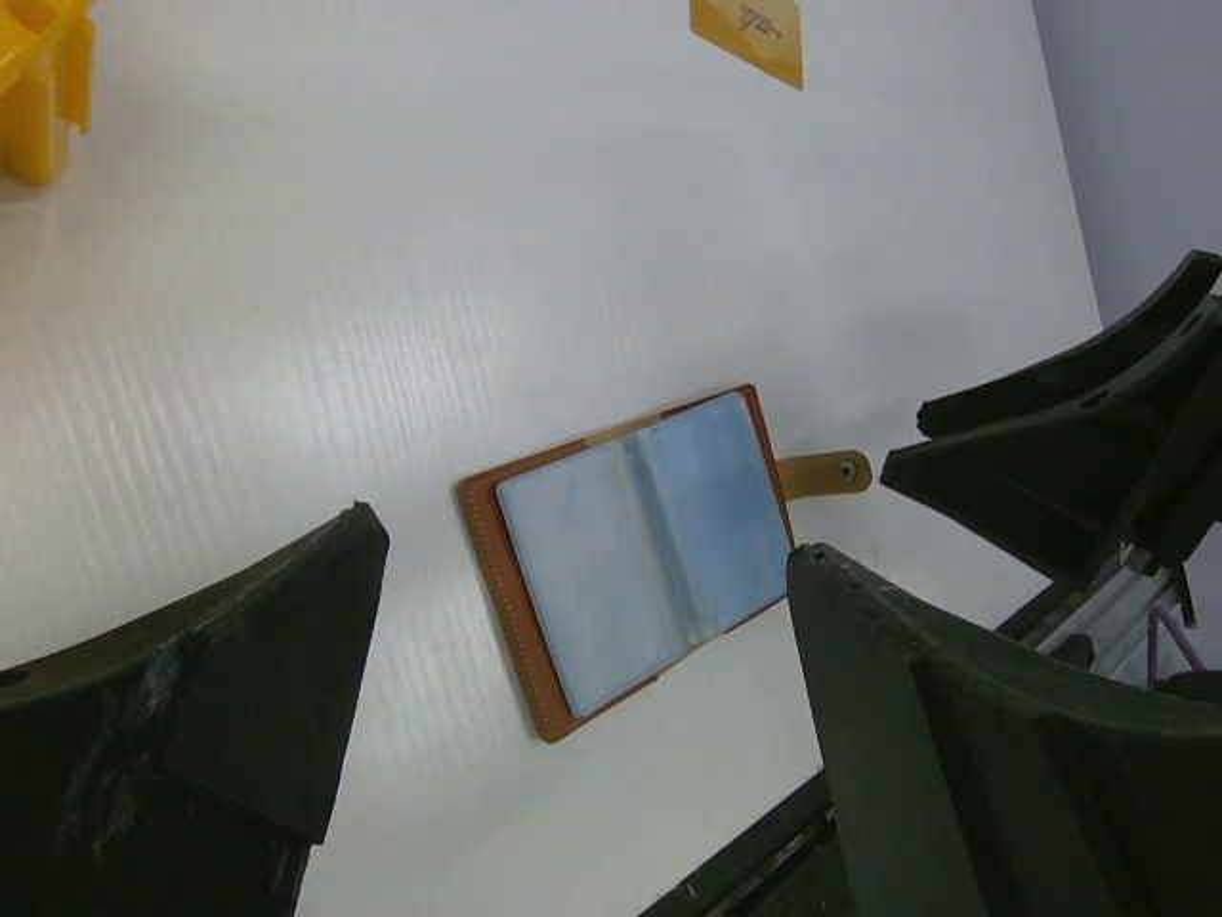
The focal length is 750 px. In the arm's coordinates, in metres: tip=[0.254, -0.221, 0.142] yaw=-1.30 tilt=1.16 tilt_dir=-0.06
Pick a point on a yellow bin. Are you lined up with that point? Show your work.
Yellow bin: at (44, 33)
Going straight down, the gripper lands at: (371, 576)
Gap right in the picture ≈ -0.098 m
Gap up in the picture ≈ 0.104 m
Picture right, in the arm's axes = (cos(yaw), sin(yaw)) = (cos(-1.30), sin(-1.30)) = (0.267, -0.964)
Picture up, in the arm's axes = (-sin(yaw), cos(yaw)) = (0.964, 0.267)
Move = gap right * picture right + gap up * picture up = -0.098 * (0.267, -0.964) + 0.104 * (0.964, 0.267) = (0.074, 0.122) m
New position = tip + move = (0.254, -0.221) + (0.074, 0.122) = (0.328, -0.099) m
Length of the move = sqrt(0.074^2 + 0.122^2) = 0.143 m
Lined up (within 0.02 m)? 0.143 >= 0.02, so no
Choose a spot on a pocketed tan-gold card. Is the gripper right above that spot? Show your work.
Pocketed tan-gold card: at (757, 29)
Going straight down, the gripper lands at: (371, 576)
Gap right in the picture ≈ 0.190 m
Gap up in the picture ≈ 0.296 m
Picture right, in the arm's axes = (cos(yaw), sin(yaw)) = (cos(-1.30), sin(-1.30)) = (0.267, -0.964)
Picture up, in the arm's axes = (-sin(yaw), cos(yaw)) = (0.964, 0.267)
Move = gap right * picture right + gap up * picture up = 0.190 * (0.267, -0.964) + 0.296 * (0.964, 0.267) = (0.336, -0.104) m
New position = tip + move = (0.254, -0.221) + (0.336, -0.104) = (0.590, -0.325) m
Length of the move = sqrt(0.336^2 + (-0.104)^2) = 0.352 m
Lined up (within 0.02 m)? 0.352 >= 0.02, so no
